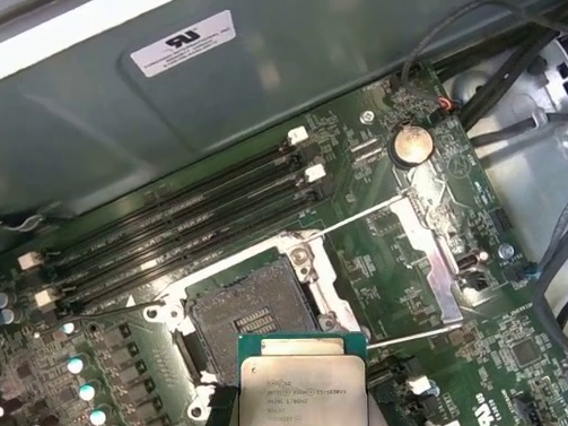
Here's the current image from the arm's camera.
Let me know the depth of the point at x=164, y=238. approximately 23 centimeters
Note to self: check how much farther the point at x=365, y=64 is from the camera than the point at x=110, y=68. approximately 10 centimeters
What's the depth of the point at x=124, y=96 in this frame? approximately 14 centimeters
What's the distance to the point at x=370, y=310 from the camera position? approximately 23 centimeters
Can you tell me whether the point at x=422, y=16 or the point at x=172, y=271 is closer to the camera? the point at x=422, y=16
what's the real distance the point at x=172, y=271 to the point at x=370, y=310 approximately 11 centimeters
